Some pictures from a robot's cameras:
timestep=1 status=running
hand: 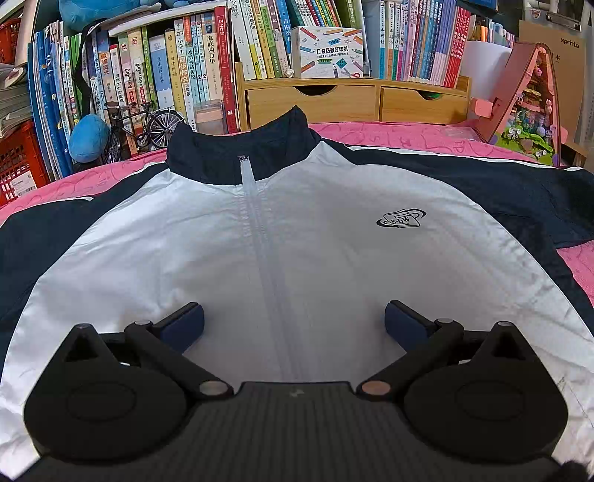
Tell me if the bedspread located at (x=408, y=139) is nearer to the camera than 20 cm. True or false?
False.

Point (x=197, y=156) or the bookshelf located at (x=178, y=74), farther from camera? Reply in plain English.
I'd go with the bookshelf located at (x=178, y=74).

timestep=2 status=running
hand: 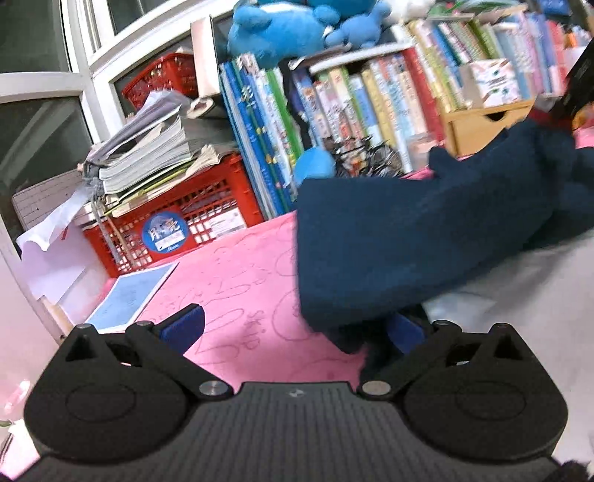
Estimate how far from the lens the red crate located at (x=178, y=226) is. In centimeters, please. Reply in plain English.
It's 45.8 cm away.

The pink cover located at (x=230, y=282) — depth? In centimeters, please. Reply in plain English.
32.3 cm, roughly.

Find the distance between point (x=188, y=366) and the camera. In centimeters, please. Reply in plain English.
Its depth is about 6.9 cm.

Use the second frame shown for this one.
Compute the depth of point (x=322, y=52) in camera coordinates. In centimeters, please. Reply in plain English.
Estimated at 39.2 cm.

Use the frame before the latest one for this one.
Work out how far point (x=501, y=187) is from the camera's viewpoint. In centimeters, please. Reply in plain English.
Depth: 24.3 cm.

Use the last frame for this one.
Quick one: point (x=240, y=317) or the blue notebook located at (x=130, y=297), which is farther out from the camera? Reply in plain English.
The blue notebook located at (x=130, y=297) sits farther back.

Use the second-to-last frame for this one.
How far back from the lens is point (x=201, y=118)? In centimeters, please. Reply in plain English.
Somewhere near 38.9 cm.

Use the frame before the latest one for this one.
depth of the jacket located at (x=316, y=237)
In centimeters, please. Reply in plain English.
It's 19.5 cm away.

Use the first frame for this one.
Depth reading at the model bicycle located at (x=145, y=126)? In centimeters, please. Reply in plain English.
Estimated at 38.9 cm.

